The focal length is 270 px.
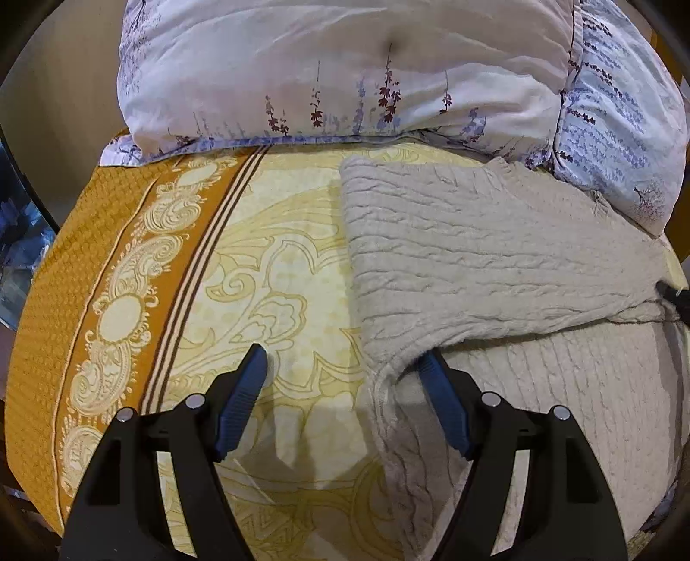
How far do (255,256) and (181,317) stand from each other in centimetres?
6.1

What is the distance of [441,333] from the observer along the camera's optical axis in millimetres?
110

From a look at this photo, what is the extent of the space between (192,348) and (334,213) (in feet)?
0.420

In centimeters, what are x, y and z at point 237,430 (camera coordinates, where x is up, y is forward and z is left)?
(-5.1, 7.5, 3.6)

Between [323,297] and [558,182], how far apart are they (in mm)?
314

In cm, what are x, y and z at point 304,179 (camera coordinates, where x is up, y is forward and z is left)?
(8.4, 20.4, 3.2)

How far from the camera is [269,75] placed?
0.516ft

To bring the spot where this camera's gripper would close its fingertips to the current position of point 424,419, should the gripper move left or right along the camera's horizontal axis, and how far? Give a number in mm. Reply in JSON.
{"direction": "right", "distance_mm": 36}

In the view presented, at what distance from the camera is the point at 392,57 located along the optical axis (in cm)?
15.6

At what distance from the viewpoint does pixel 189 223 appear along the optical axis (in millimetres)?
177

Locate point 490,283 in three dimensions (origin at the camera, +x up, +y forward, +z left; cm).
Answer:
(-0.1, 14.3, -8.9)

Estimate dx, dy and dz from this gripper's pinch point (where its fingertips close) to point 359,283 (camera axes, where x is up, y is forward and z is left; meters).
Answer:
(0.034, 0.002, -0.008)

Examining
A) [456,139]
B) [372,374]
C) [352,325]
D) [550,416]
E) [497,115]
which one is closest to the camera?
[550,416]

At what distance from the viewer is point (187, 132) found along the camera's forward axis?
0.199 m

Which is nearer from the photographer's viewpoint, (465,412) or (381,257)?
(465,412)

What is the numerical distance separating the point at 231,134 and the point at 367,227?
17.6cm

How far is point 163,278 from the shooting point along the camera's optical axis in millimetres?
151

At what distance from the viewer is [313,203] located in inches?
7.37

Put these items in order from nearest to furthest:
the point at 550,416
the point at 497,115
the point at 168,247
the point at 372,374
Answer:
1. the point at 550,416
2. the point at 372,374
3. the point at 168,247
4. the point at 497,115

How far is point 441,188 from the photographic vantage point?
0.617 ft

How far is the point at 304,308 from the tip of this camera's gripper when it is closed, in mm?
31

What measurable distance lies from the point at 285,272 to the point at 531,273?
0.167 meters

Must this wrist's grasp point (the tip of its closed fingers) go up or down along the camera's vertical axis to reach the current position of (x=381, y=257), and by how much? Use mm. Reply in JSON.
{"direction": "up", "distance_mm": 47}

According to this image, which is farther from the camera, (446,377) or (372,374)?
(372,374)

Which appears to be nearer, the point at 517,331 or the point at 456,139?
the point at 517,331

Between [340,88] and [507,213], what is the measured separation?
0.172 m

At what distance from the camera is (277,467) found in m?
0.096
